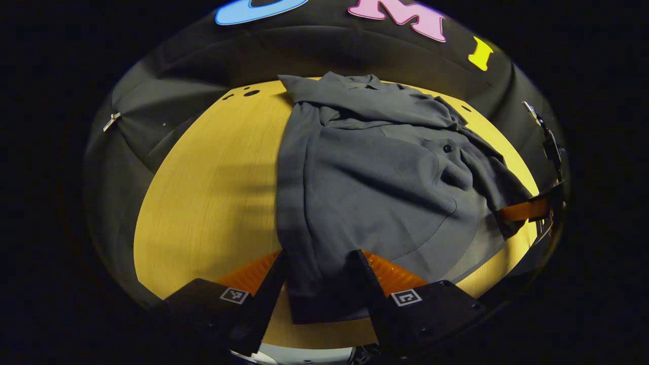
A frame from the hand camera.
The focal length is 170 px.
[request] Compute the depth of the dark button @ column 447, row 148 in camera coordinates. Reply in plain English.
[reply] About 18.4 cm.
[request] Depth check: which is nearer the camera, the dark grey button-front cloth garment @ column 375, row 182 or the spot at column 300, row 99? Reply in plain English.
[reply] the dark grey button-front cloth garment @ column 375, row 182
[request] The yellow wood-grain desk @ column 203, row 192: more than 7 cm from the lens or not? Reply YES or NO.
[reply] YES
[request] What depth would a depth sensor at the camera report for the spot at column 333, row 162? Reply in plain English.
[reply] 19.2 cm, roughly.
